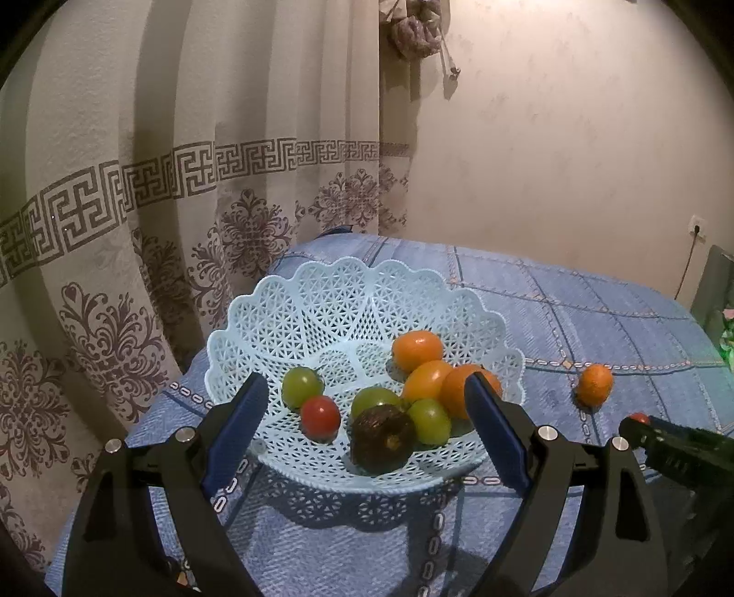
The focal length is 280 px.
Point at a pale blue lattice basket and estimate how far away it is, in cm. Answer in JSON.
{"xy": [335, 320], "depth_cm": 26.4}
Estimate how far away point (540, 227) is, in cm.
95.2
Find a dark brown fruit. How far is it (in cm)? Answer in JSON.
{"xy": [383, 434], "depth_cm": 13.2}
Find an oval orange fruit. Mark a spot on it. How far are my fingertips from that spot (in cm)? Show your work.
Where the fingertips would meet: pixel (363, 374), depth ≈ 13.1 cm
Oval orange fruit: pixel (419, 347), depth ≈ 20.8 cm
Forward = object depth - fingertip depth = 20.8 - 13.1 = 7.7 cm
Right of the fingertips ≈ 4.2 cm
Down from the fingertips ≈ 0.0 cm
Straight-line distance = √(forward² + right² + down²) = √(7.7² + 4.2² + 0.0²) = 8.8 cm
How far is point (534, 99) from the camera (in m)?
0.717
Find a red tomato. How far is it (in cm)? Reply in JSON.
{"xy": [319, 415], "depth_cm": 16.3}
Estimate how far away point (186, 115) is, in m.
0.177
